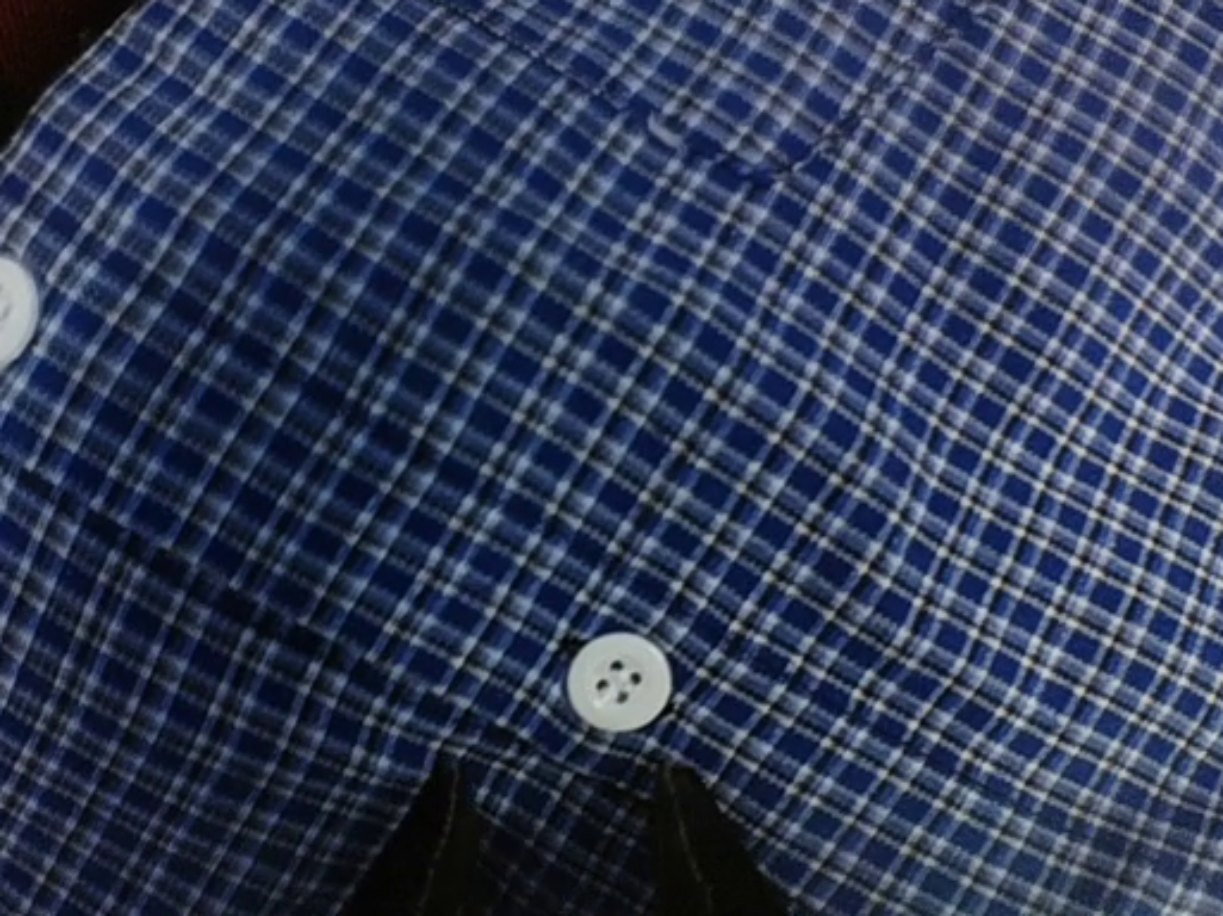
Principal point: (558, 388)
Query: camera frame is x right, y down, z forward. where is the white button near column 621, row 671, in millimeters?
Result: [8, 35, 95]
